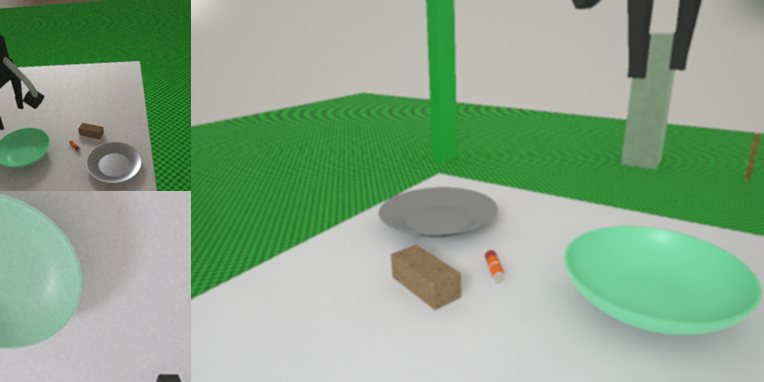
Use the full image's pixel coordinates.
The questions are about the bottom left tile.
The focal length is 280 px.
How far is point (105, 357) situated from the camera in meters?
0.390

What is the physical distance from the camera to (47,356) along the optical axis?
0.382m

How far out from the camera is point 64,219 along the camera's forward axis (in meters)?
0.286

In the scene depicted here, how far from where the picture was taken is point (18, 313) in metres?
0.329

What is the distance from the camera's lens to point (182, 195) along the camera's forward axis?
0.929ft

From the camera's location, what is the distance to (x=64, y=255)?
0.925 feet

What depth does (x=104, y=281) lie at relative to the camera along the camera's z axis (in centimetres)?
32.6

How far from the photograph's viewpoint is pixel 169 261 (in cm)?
31.9
